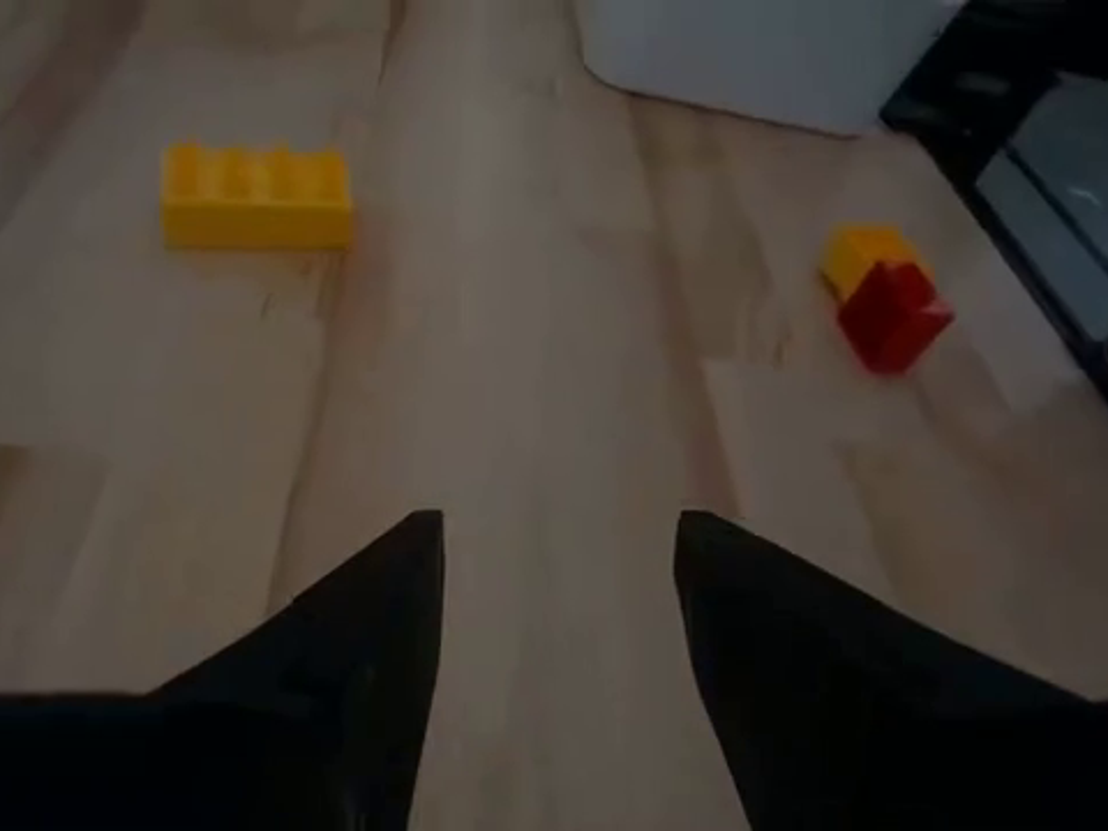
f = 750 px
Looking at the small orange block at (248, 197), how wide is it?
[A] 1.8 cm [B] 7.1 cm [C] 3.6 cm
C
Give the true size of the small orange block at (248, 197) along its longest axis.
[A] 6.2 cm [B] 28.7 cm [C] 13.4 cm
A
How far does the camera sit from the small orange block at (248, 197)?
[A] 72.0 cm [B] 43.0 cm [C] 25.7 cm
C
